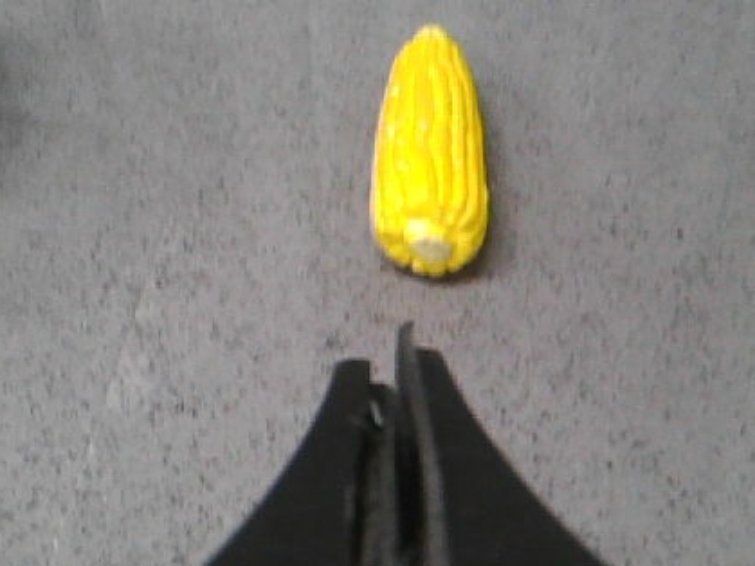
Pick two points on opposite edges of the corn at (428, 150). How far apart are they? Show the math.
True size ≈ 4.7 cm
Opposite edges: (375, 150), (482, 150)
Apparent size = 482 − 375 = 107 px
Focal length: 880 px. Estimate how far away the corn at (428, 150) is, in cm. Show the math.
Distance = focal length × true size / apparent size = 880 × 4.7 / 107 = 38.7 cm
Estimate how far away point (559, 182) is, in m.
0.44
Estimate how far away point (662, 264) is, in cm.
39.5
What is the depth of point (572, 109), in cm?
48.4
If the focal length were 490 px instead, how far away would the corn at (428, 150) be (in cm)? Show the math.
Distance = focal length × true size / apparent size = 490 × 4.7 / 107 = 21.5 cm
